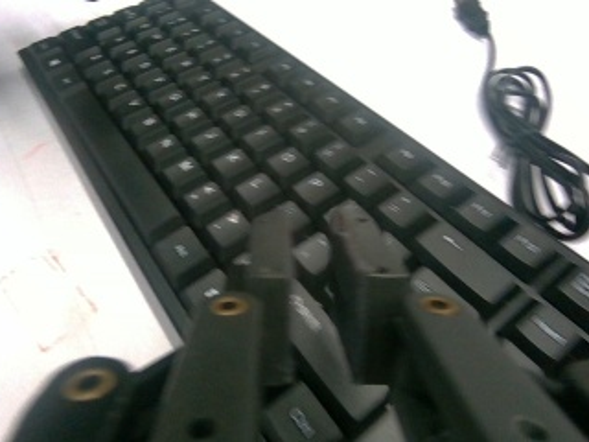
[request] How far away does the point at column 348, row 174 sit from the point where this was shot? Answer in cm.
[reply] 16.6
[request] Of the point at column 159, row 148 and the point at column 367, row 258, is the latter farther from the camera? (Y/N)
[reply] N
[request] What's the distance from my viewpoint to the point at column 21, row 299? Answer in cm.
[reply] 15.4
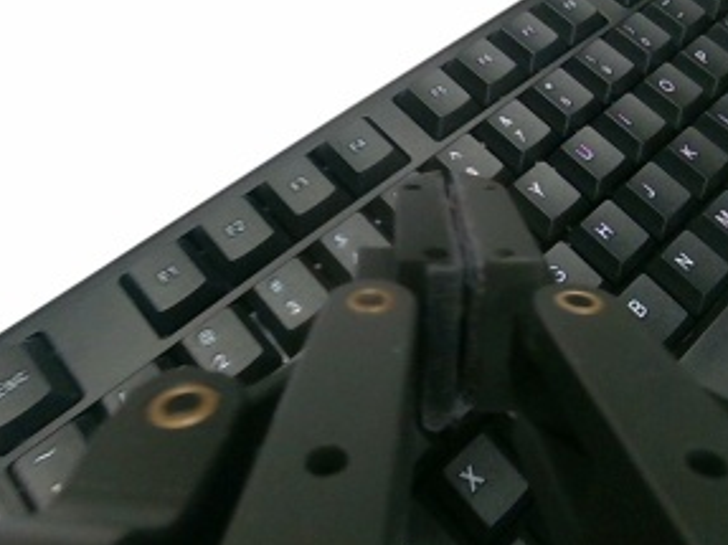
[request] How far away does the point at column 140, row 287 sit from the point where this was shot? Answer in cm.
[reply] 12.7
[request] Of the point at column 52, row 252 and the point at column 214, row 247, is the latter farther from the camera? (Y/N)
[reply] N
[request] What's the distance from my viewpoint to the point at column 726, row 381? Answer in cm.
[reply] 11.8
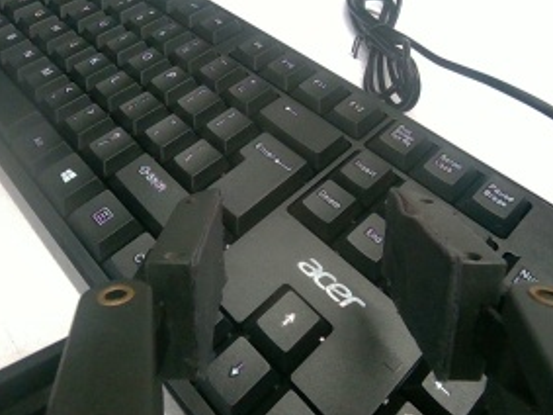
[request] How far away does the point at column 196, row 28 sit from the point where this was shot? Answer in cm.
[reply] 20.2
[request] Of the point at column 415, row 269 and the point at column 131, row 65, is the latter farther from the camera? (Y/N)
[reply] Y
[request] What's the distance from my viewpoint to the point at column 96, row 30? Answer in cm.
[reply] 19.8
